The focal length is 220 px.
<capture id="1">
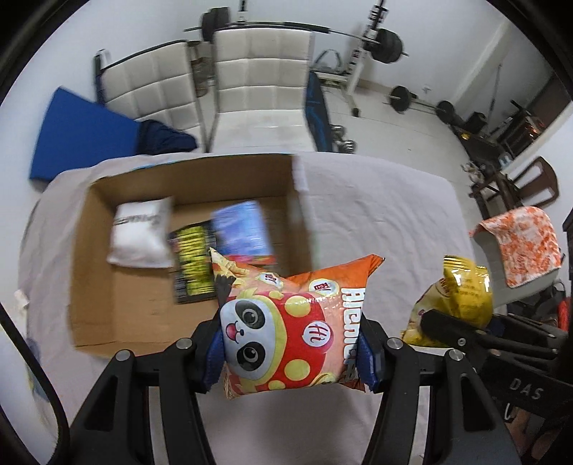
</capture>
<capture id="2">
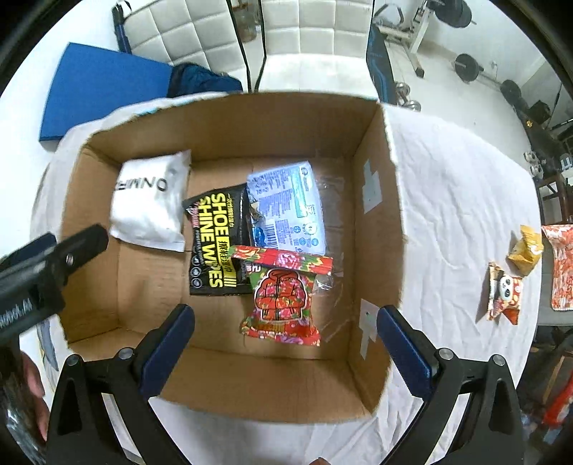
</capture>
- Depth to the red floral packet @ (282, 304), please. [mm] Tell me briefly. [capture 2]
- About 196 mm.
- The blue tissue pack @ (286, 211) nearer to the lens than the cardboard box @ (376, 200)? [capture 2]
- no
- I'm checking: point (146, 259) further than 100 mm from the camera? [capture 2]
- yes
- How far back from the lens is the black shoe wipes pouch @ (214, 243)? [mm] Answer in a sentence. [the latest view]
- I'd estimate 232 mm.
